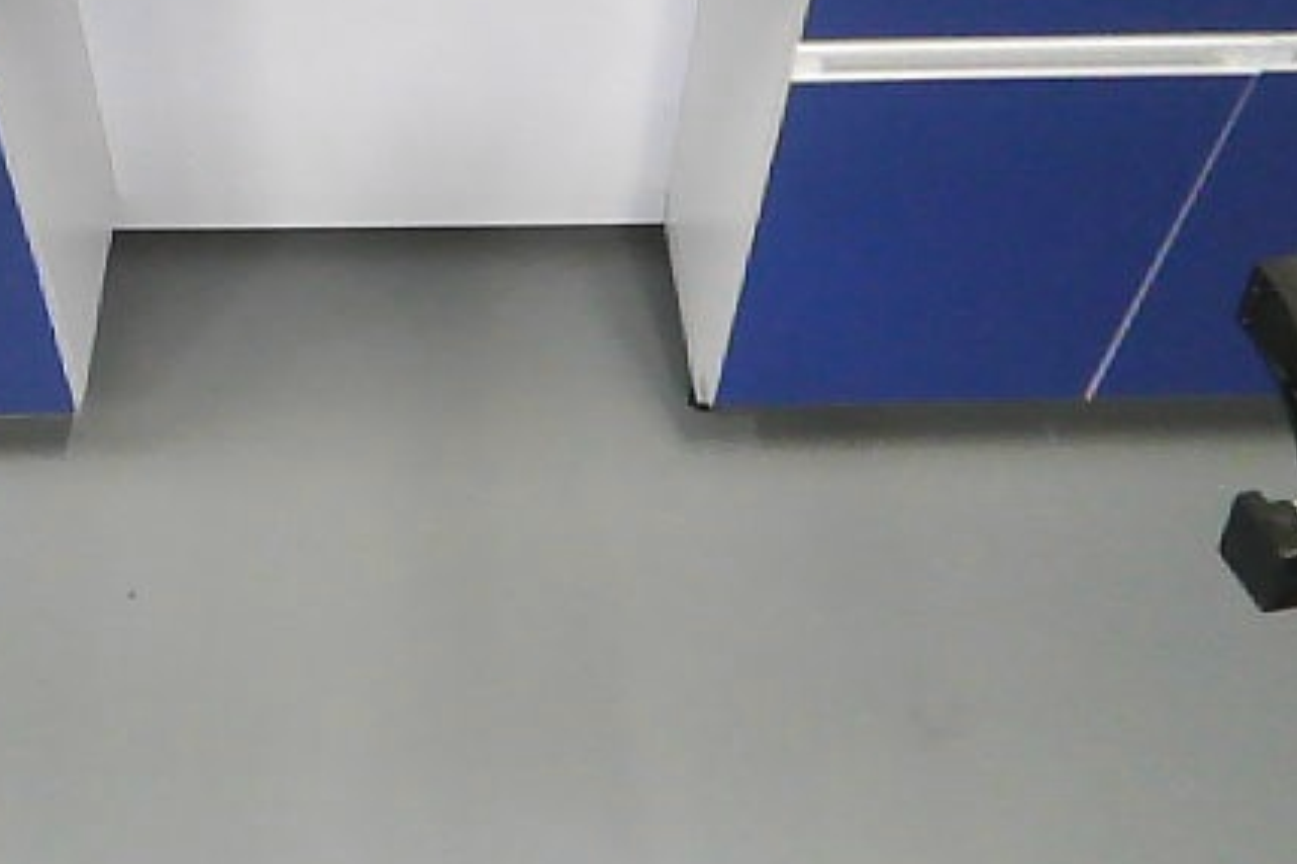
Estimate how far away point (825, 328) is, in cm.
145.4
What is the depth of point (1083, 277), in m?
1.428
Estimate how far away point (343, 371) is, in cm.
173.4
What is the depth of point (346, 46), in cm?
162.1
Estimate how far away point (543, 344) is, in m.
1.752
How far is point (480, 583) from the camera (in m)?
1.539
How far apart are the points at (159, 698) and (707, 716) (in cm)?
53.3
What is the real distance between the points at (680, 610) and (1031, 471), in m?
0.443
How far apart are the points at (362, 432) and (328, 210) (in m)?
0.302
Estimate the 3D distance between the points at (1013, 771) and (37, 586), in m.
0.980
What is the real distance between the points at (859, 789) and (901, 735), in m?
0.075
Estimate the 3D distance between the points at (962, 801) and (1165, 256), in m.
0.547
